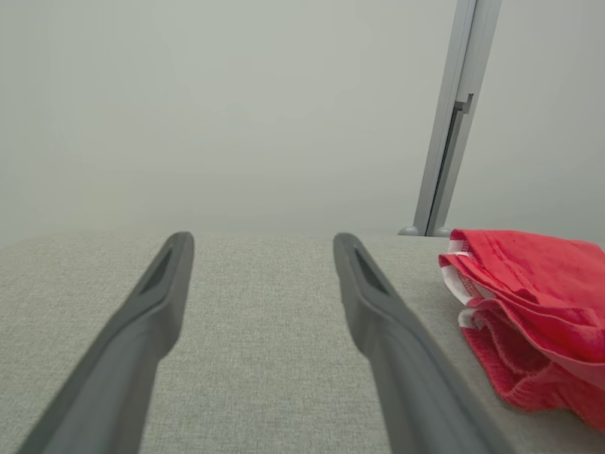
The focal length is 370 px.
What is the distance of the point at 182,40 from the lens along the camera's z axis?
62.5cm

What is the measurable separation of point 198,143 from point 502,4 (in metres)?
0.575

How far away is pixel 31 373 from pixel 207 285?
152mm

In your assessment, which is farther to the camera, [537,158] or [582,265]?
[537,158]

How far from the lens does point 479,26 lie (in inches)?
24.76

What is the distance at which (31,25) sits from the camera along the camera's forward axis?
60.3 cm

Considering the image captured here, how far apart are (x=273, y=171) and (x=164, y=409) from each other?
55.8cm

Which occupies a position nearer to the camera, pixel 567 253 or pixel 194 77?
pixel 567 253

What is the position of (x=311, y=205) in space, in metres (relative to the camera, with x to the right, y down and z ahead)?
(0.017, -0.044, 0.773)

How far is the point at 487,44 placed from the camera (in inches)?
25.28

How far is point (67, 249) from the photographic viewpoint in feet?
1.397

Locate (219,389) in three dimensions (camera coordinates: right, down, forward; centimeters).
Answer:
(-5.6, 10.8, 24.5)

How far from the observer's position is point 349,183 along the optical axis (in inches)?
29.62

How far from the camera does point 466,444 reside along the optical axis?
0.186 feet

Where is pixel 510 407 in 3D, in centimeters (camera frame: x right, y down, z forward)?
(13.2, 11.5, 24.6)

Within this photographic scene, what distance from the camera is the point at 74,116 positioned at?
2.230 ft

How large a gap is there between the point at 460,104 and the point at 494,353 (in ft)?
1.798

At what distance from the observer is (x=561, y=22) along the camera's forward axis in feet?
2.061

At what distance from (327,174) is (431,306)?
1.473ft

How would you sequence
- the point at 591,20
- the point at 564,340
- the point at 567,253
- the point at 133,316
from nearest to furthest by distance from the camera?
the point at 133,316 < the point at 564,340 < the point at 567,253 < the point at 591,20

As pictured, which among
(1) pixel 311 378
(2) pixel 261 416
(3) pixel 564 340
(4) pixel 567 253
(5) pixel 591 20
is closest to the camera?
(3) pixel 564 340

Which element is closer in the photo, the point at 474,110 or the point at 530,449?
the point at 530,449

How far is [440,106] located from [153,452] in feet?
2.235
